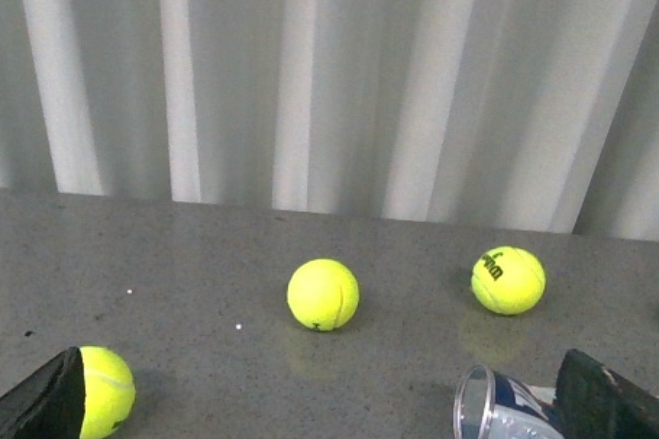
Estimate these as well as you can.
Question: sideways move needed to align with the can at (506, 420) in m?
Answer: 0.155 right

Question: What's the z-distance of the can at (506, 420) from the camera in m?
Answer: 0.388

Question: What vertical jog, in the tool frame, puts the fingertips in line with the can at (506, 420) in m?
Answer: 0.223 down

